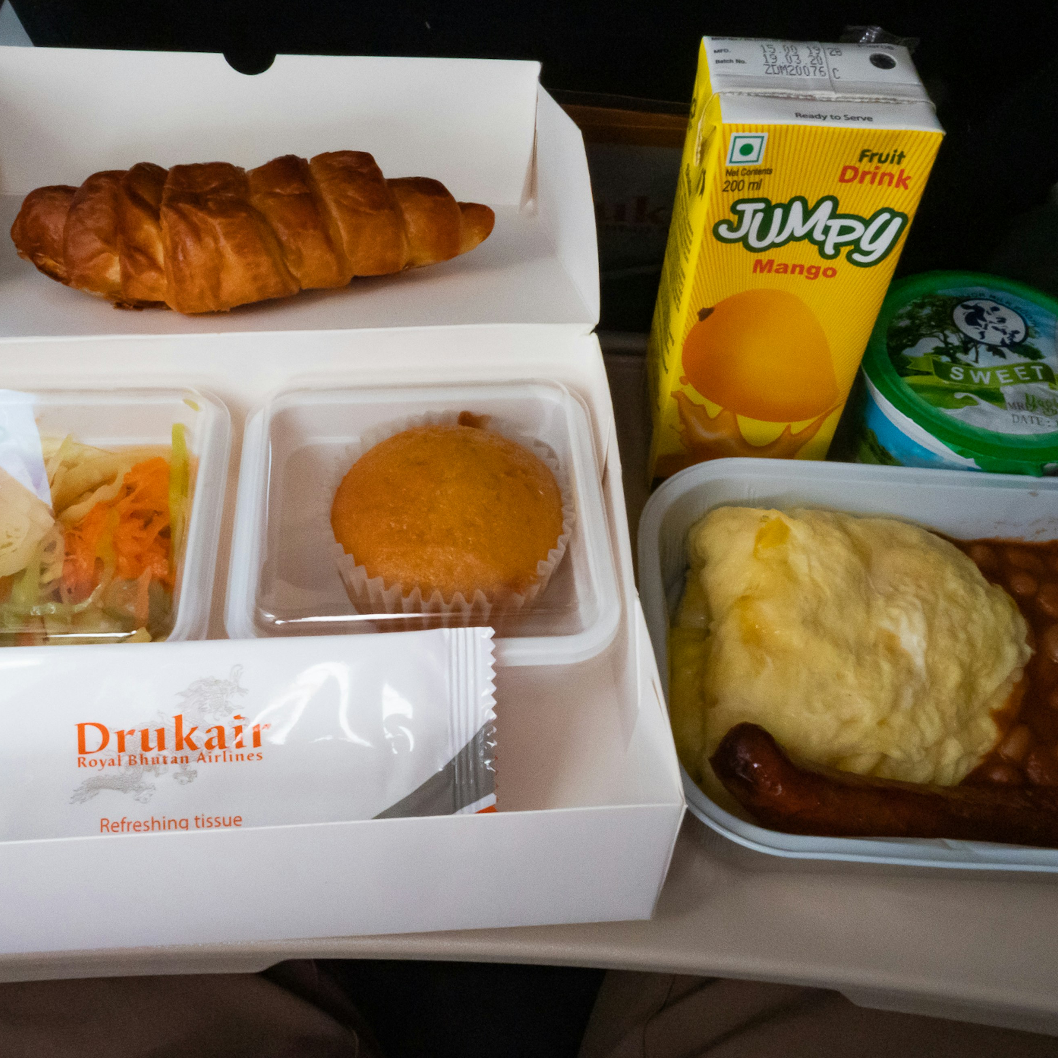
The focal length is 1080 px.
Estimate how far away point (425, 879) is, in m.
0.203
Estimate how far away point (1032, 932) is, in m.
0.221
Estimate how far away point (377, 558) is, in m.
0.256
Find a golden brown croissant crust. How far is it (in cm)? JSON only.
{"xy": [239, 229], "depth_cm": 27.5}
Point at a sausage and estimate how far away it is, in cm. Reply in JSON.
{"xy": [977, 807], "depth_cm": 23.0}
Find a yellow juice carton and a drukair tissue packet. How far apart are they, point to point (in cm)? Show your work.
Yellow juice carton: at (783, 242), depth ~ 24.4 cm
Drukair tissue packet: at (165, 735), depth ~ 21.7 cm
Offset across the image ~ 16.8 cm
Depth offset = 24.4 - 21.7 = 2.7 cm
Total distance = sqrt(offset across the image**2 + depth offset**2) = sqrt(16.8**2 + 2.7**2) = 17.0 cm
